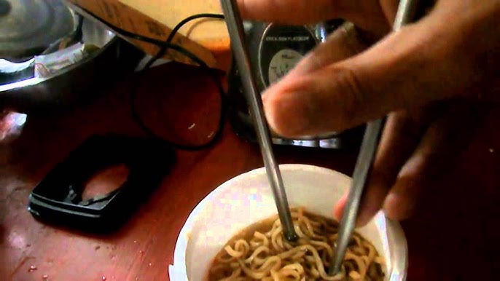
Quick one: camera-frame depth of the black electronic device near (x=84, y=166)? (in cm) 66.2 centimetres.
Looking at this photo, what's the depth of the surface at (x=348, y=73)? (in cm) 35.0 centimetres.
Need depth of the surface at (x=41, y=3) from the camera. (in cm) 75.6 centimetres.
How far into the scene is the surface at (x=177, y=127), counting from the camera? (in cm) 69.7 centimetres.
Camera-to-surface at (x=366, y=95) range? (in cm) 35.1 centimetres.
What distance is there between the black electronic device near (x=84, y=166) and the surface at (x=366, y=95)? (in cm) 36.0 centimetres.
